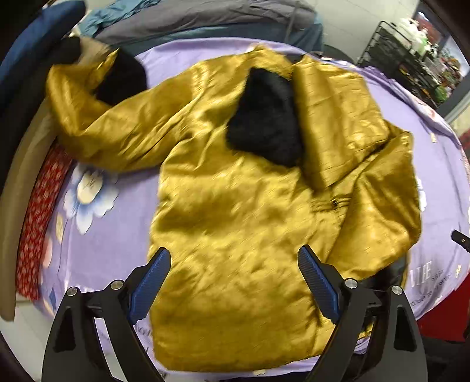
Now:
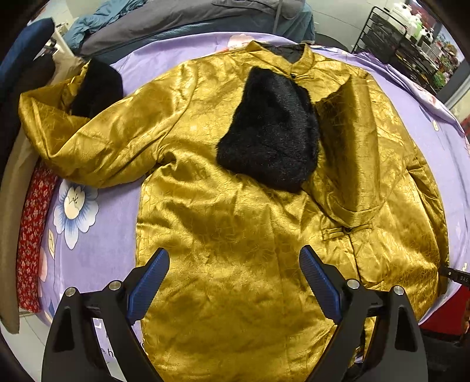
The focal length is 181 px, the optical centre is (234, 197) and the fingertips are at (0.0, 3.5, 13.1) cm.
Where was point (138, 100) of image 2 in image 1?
[163, 90]
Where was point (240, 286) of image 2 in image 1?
[236, 256]
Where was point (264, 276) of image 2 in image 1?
[259, 245]
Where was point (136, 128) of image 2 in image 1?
[161, 114]
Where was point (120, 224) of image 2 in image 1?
[141, 208]
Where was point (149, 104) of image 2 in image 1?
[174, 95]
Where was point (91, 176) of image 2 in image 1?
[115, 158]
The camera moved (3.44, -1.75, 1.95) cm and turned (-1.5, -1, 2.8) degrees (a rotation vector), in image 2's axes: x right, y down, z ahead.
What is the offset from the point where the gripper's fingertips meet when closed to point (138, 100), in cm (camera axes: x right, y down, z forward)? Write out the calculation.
Same point in image 1: (163, 90)
Lens distortion: too large to triangulate
Depth ≈ 19.3 cm
Right of the camera ≈ -12.9 cm
Down from the camera ≈ -13.1 cm
From the fingertips = (right, down, depth) - fingertips = (-12.9, -13.1, 19.3) - (0.0, 3.5, 13.1) = (-12.9, -16.6, 6.2) cm
If I closed now, would that point be between the fingertips? no
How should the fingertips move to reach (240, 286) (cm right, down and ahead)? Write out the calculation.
Same point in image 1: (236, 256)
Lens distortion: too large to triangulate
Depth ≈ 16.8 cm
Right of the camera ≈ 0.6 cm
Down from the camera ≈ 9.0 cm
From the fingertips = (right, down, depth) - fingertips = (0.6, 9.0, 16.8) - (0.0, 3.5, 13.1) = (0.6, 5.5, 3.7) cm
If I closed now, would that point be between the fingertips? no
